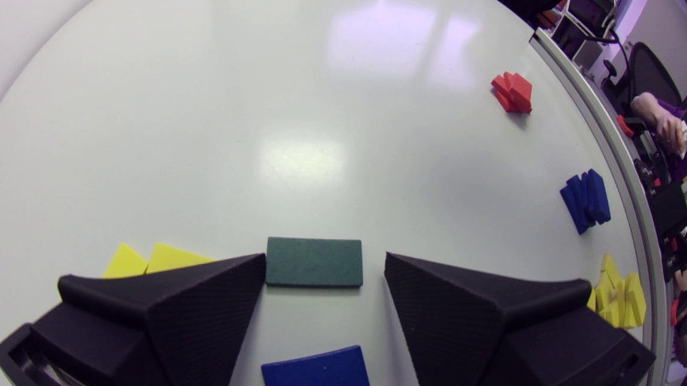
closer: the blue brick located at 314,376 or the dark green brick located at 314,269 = blue brick
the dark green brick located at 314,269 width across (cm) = 2.2
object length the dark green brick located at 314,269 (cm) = 4.2
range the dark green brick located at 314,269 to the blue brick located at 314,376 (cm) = 4.7
